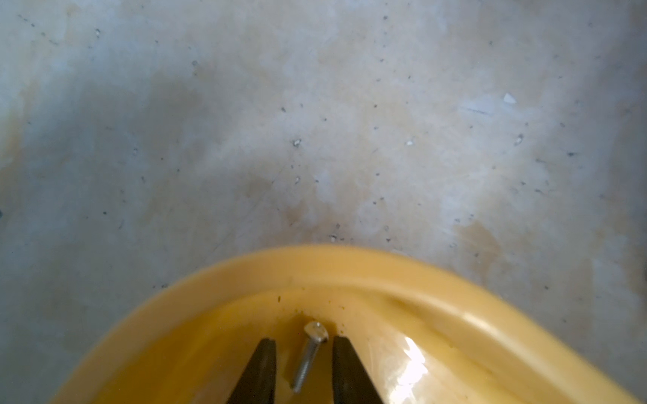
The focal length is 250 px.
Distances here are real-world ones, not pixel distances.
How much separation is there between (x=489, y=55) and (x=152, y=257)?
0.16m

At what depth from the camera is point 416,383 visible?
3.82 inches

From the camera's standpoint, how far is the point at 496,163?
0.10 m

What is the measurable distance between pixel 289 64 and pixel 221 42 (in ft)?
0.11

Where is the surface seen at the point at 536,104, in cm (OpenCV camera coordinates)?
(8.6, -3.7, 10.7)

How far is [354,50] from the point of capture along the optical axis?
0.360 feet

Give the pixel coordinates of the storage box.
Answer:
(349, 269)

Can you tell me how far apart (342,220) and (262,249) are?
0.113ft

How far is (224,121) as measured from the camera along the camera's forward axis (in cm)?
10.8

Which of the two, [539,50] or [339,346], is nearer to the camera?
[339,346]

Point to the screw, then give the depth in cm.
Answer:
(308, 356), 9.4 cm

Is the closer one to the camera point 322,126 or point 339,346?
point 339,346

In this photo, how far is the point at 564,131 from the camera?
0.11m

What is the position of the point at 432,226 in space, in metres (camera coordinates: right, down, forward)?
(0.043, 0.009, 0.102)

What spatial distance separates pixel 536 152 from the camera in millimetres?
105

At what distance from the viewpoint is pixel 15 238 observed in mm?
104

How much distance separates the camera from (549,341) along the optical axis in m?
0.10

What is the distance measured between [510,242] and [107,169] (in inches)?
6.69
